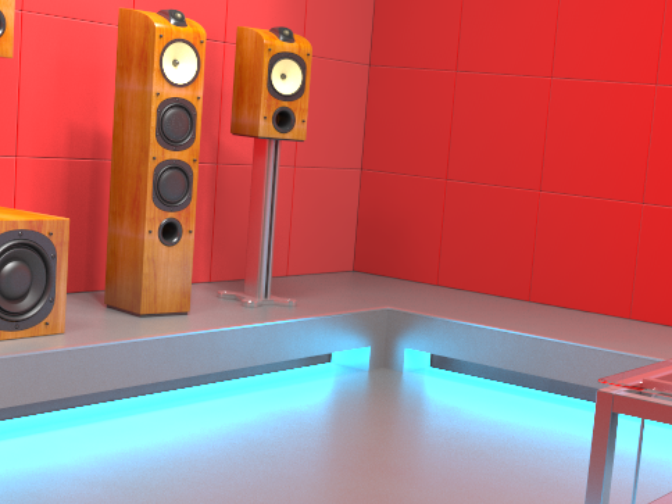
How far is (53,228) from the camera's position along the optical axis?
12.7 ft

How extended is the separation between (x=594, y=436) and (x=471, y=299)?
12.7 feet

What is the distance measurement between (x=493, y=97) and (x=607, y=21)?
2.09 feet

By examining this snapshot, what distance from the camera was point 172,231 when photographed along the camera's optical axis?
14.5ft

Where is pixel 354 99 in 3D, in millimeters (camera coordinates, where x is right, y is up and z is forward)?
(94, 726, 5939)

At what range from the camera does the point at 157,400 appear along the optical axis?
13.8ft

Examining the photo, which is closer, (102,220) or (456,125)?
(102,220)

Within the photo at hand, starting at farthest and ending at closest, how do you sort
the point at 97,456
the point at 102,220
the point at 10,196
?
the point at 102,220, the point at 10,196, the point at 97,456

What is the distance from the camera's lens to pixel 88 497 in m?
3.14

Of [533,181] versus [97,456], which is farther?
[533,181]

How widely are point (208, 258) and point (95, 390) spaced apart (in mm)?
1529

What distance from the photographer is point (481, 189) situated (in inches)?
222

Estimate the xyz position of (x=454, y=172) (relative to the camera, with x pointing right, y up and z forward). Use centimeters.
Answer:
(55, 37, 572)

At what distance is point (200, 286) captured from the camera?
518cm

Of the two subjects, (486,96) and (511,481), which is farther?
(486,96)

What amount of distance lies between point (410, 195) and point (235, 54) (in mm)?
1362

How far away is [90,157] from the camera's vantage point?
4.74 metres

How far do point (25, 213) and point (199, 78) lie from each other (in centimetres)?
79

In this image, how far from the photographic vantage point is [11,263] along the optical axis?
3771 mm

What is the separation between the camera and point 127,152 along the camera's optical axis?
4367mm

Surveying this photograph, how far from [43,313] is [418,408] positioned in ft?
4.32

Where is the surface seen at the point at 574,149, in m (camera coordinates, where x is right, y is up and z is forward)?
(1.04, 0.45, 5.33)

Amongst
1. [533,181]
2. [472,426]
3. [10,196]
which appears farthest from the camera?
[533,181]
